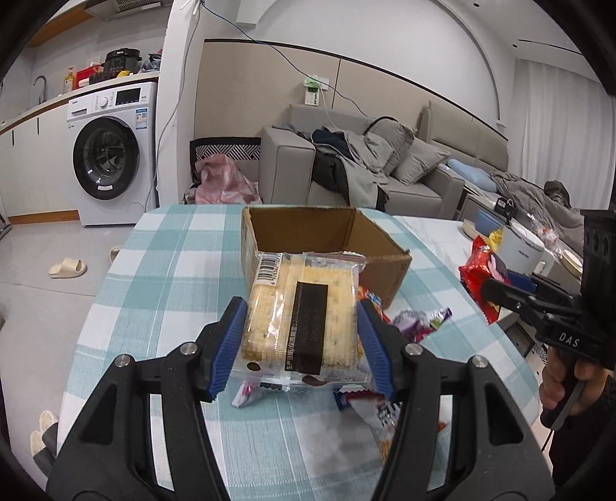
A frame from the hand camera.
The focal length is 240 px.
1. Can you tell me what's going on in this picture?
A gripper with blue-padded fingers holds a clear package of pale food over a table with an open box and snack packets, while a hand works another gripper holding a red packet at the right, in a room with a sofa and a washing machine.
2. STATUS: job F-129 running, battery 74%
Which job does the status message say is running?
F-129
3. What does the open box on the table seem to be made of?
Brown cardboard
4. Between the open cardboard box near (308, 235) and the checked tablecloth near (169, 278), which is at greater depth?
The open cardboard box.
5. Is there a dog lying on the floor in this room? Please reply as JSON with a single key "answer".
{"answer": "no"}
6. For this image, determine the depth of pixel (450, 115). Roughly is fine.
Around 182 cm.
7. Based on this photo, what's the distance between the open cardboard box near (308, 235) and the checked tablecloth near (169, 278)? Roughly is fine.
Around 26 cm.
